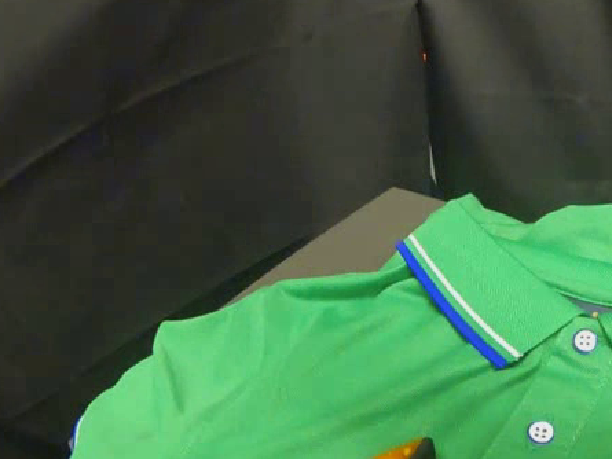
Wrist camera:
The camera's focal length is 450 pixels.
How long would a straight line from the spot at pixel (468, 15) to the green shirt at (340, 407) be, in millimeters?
approximately 722 mm
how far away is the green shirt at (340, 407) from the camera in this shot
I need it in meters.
approximately 0.170 m
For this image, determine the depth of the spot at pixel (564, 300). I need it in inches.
approximately 6.3 in
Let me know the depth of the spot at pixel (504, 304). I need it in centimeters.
approximately 17.0 cm
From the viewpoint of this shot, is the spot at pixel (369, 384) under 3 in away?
nope
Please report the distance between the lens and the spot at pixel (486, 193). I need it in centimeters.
approximately 82.8 cm
